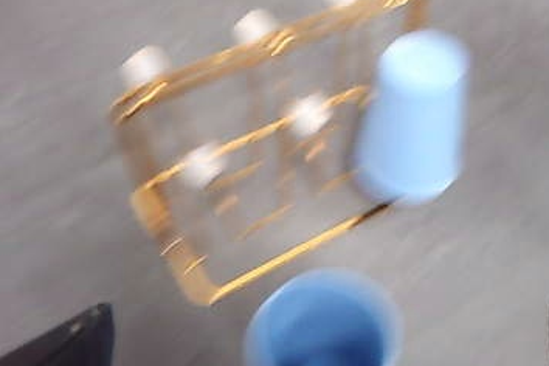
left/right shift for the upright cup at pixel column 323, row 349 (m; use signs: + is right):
-0.006
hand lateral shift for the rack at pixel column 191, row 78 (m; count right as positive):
-0.097
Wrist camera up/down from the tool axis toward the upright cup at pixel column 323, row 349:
down
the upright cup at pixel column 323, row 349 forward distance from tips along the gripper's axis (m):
0.306
